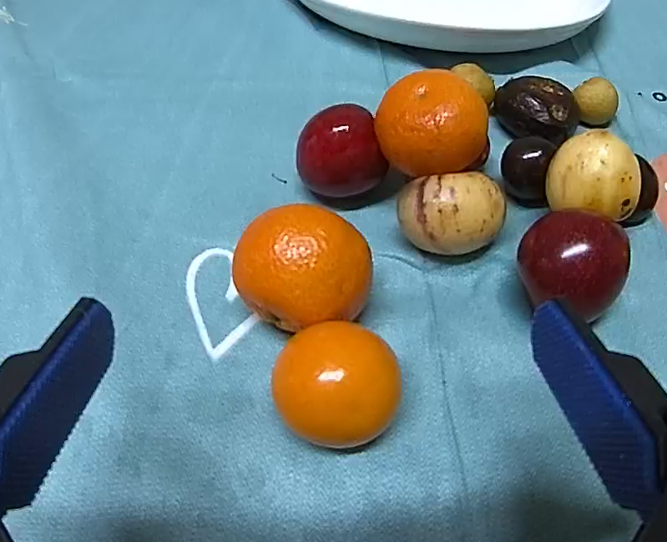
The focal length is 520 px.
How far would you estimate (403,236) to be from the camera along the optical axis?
8.05 inches

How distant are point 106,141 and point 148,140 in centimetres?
2.4

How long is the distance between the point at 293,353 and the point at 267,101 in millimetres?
166

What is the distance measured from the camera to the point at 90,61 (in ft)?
0.971

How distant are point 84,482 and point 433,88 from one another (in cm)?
18.5

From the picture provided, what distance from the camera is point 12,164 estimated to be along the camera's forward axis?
0.226 metres

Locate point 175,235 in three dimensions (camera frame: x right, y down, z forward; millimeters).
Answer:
(-65, -13, 207)

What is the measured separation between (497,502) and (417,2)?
322mm

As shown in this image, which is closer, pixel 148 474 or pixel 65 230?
pixel 148 474

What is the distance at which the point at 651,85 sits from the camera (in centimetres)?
26.0

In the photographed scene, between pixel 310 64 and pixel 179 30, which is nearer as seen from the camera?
pixel 310 64

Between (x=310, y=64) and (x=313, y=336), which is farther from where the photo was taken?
(x=310, y=64)

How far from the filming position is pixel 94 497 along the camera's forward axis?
0.453 feet

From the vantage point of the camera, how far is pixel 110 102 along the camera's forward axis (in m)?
0.265

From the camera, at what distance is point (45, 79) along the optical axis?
0.901ft

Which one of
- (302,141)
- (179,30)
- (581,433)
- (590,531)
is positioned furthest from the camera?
(179,30)

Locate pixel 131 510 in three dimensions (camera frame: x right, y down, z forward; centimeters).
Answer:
(-5.9, 7.7, 13.7)

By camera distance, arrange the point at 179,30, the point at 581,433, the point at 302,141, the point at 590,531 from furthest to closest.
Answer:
the point at 179,30, the point at 302,141, the point at 590,531, the point at 581,433

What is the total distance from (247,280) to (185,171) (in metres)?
0.098

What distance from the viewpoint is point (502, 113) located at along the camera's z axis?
9.14 inches

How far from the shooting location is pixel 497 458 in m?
0.145

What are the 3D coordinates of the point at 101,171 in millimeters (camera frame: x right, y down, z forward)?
(-114, -45, 230)

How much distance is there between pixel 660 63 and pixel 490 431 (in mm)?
277
